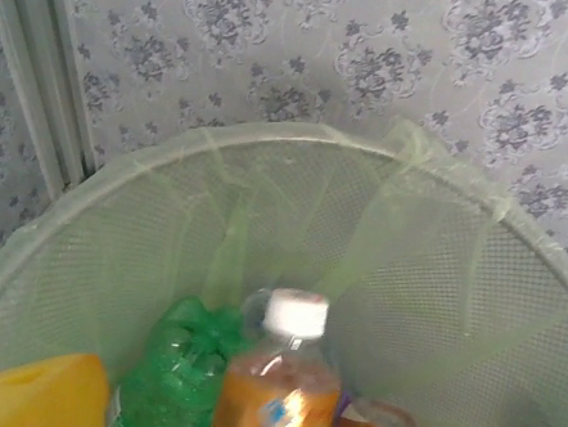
[INFO] the bin near (481, 205) lateral offset from the fingertips (inches): right: 3
[INFO] the green bottle near (166, 390) lateral offset from the fingertips (inches): left: 4
[INFO] estimated depth of the green bottle near (166, 390) (inches): 10
[INFO] the orange-brown bottle near (269, 409) left-right relation to gripper: left
[INFO] jaw tips to the orange-brown bottle near (269, 409) forward along the tool axis (inches): 4
